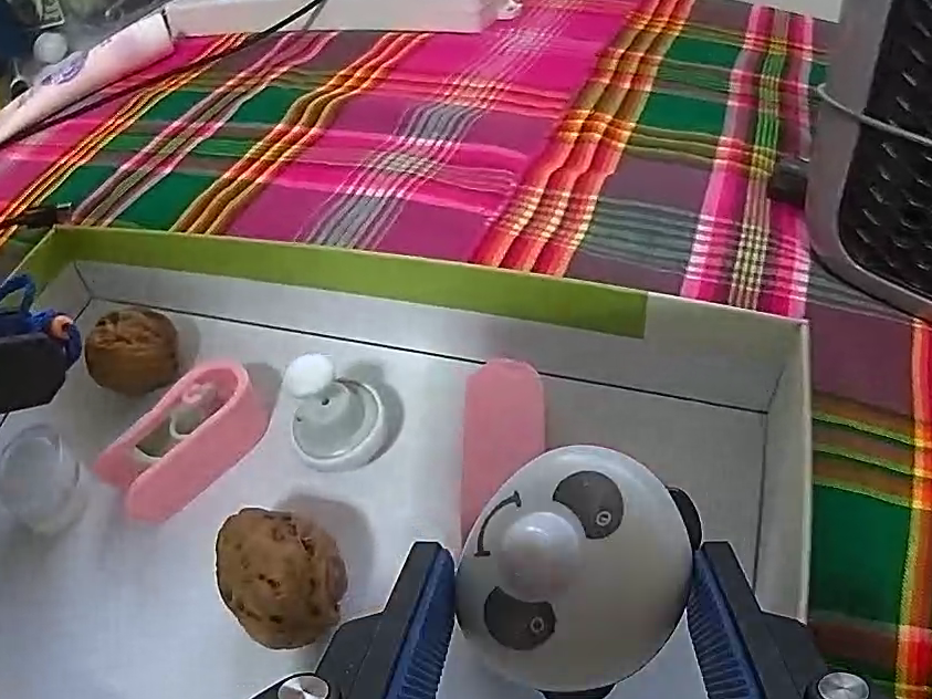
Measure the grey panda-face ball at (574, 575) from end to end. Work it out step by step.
Real size ≈ 4.4 cm
Edge pixels: (521, 682), (633, 459)
Size in the image = √((633 − 521)² + (682 − 459)²) = 250 px
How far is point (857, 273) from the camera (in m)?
0.193
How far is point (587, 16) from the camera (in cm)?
35.8
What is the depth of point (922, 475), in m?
0.164
